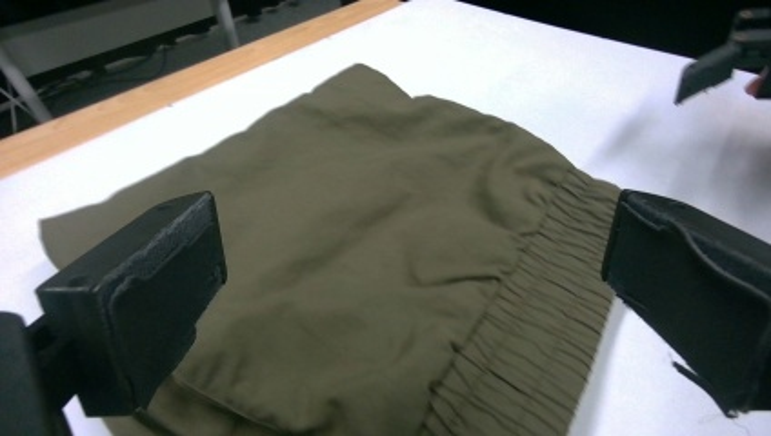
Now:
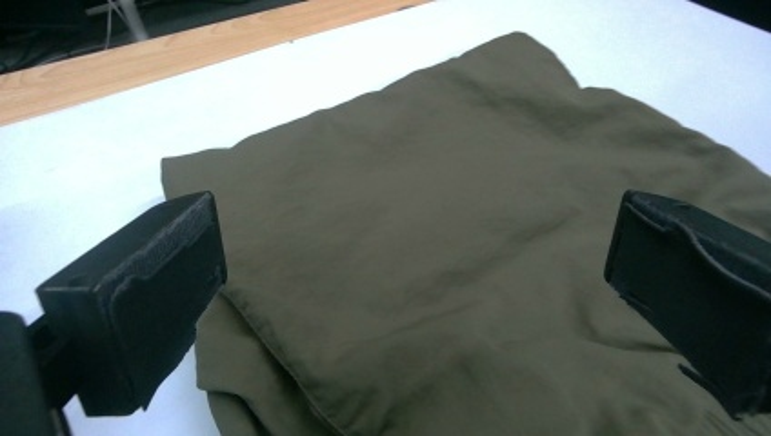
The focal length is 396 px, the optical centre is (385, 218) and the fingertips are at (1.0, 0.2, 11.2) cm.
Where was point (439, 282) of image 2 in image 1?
[291, 270]
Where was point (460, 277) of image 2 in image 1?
[311, 263]
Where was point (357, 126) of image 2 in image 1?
[222, 163]
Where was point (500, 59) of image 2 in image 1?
[342, 87]
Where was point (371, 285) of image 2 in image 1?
[232, 283]
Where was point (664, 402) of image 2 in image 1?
[457, 315]
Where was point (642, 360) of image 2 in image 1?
[447, 291]
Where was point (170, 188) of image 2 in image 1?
[48, 242]
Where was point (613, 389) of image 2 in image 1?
[422, 316]
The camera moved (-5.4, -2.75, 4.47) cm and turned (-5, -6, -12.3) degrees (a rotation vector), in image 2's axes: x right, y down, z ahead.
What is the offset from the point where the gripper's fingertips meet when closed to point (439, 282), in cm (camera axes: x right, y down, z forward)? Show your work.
Same point in image 1: (291, 270)
Lens distortion: small
With the camera's turn undone = (291, 270) rotated by (5, 6, 12.3) degrees = (329, 218)
Shift in x = 329 - 439 = -110 px
Pixels from centre = 329 - 385 = -56 px
Depth = (focal length × move right - pixels from centre × move ahead) / shift = (396 × (-5.4) - (-56) × 4.47) / (-110) = (-2138.4 - (-250.32)) / (-110) = -1888.08 / (-110) = 17.2 cm
Right of the camera = (x - centre x) × depth / focal length = (439 - 385) × 17.2 / 396 = 2.3 cm
Down from the camera = (y - centre y) × depth / focal length = (282 - 218) × 17.2 / 396 = 2.8 cm
From the fingertips = (right, down, depth) - fingertips = (2.3, 2.8, 17.2) - (1.0, 0.2, 11.2) = (1.3, 2.6, 6.0) cm
Is that point where the fingertips would close? no
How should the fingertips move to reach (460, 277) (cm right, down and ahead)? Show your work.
Same point in image 1: (311, 263)
Lens distortion: small
With the camera's turn undone = (311, 263) rotated by (5, 6, 12.3) degrees = (349, 216)
Shift in x = 349 - 460 = -111 px
Pixels from centre = 349 - 385 = -36 px
Depth = (focal length × move right - pixels from centre × move ahead) / shift = (396 × (-5.4) - (-36) × 4.47) / (-111) = (-2138.4 - (-160.92)) / (-111) = -1977.48 / (-111) = 17.8 cm
Right of the camera = (x - centre x) × depth / focal length = (460 - 385) × 17.8 / 396 = 3.4 cm
Down from the camera = (y - centre y) × depth / focal length = (277 - 218) × 17.8 / 396 = 2.7 cm
From the fingertips = (right, down, depth) - fingertips = (3.4, 2.7, 17.8) - (1.0, 0.2, 11.2) = (2.4, 2.5, 6.6) cm
Is that point where the fingertips would close? no
